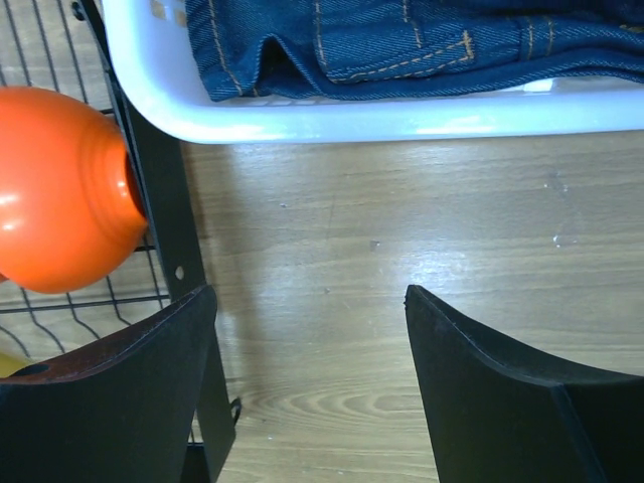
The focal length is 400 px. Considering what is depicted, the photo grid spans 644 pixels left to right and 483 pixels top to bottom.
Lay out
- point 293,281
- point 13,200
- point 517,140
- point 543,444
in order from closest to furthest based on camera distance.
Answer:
1. point 543,444
2. point 13,200
3. point 517,140
4. point 293,281

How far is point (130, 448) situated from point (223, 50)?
0.553 ft

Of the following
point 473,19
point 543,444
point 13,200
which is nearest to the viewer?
point 543,444

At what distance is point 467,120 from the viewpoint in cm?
14.5

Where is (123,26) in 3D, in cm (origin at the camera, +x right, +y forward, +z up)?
(-7.9, 15.3, 8.5)

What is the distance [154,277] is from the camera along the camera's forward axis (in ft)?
0.966

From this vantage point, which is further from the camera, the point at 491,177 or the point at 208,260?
the point at 208,260

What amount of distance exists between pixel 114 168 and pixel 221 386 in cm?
16.6

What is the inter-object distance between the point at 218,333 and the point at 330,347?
8.6 cm

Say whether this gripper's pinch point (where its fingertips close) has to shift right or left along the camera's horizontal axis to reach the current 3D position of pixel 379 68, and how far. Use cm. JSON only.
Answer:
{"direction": "right", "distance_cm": 2.8}

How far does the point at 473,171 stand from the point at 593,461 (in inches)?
8.68

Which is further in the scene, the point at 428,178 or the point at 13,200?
the point at 428,178

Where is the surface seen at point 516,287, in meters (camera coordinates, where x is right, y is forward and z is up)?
(0.130, 0.266, -0.030)

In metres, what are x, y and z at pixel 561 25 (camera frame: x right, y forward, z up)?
(0.085, 0.139, 0.078)

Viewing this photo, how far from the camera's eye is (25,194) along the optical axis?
17.1cm

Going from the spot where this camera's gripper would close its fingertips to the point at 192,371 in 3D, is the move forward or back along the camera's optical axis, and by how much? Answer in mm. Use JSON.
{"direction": "back", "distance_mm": 27}

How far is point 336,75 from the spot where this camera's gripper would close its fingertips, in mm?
91

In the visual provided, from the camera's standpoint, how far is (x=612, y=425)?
0.155ft

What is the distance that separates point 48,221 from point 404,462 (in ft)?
0.976

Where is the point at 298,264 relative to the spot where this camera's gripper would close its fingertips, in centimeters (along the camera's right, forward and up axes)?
(-1.3, 13.1, 0.5)

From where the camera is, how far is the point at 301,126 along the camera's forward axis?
0.154 meters

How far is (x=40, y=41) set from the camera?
261 millimetres

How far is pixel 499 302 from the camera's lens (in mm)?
270

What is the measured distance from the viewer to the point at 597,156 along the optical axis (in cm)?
23.9

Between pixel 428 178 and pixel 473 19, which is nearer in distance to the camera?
pixel 473 19

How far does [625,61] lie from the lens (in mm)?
137

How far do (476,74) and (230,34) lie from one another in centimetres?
11.4
